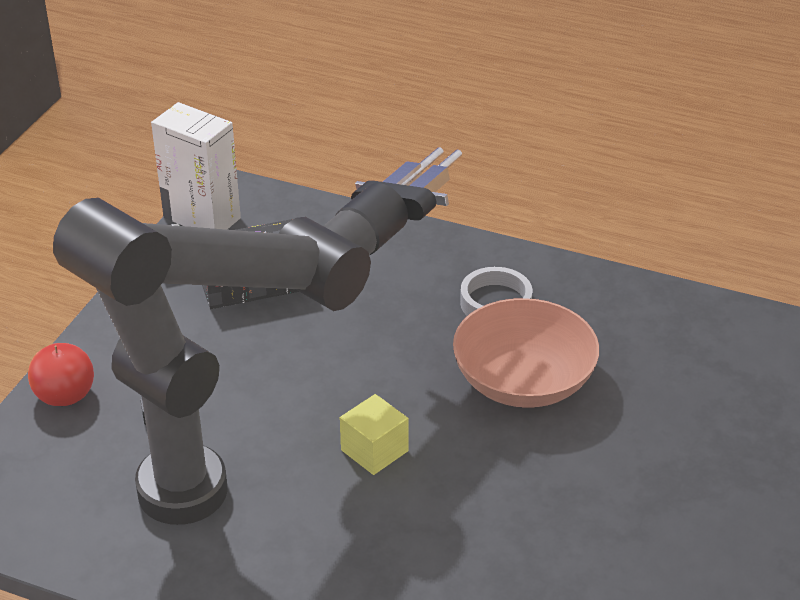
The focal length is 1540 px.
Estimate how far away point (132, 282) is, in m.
1.482
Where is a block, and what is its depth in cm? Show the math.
Location: (374, 434)
Edges: (345, 453), (402, 414)
Size in pixels = sqrt((402 - 345)**2 + (453 - 414)**2) = 69 px
Real size ~ 8.5 cm
Distance from the camera = focal length * real size / size in pixels = 1540 * 8.5 / 69 = 189.7 cm
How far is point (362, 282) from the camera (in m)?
1.731
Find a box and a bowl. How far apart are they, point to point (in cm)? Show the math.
Box: at (196, 168), depth ~ 207.6 cm
Bowl: at (525, 351), depth ~ 195.3 cm
Difference across the image ~ 49.5 cm
Depth difference = 207.6 - 195.3 = 12.3 cm
Distance = sqrt(difference across the image**2 + depth difference**2) = sqrt(49.5**2 + 12.3**2) = 51.0 cm
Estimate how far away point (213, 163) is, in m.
2.068
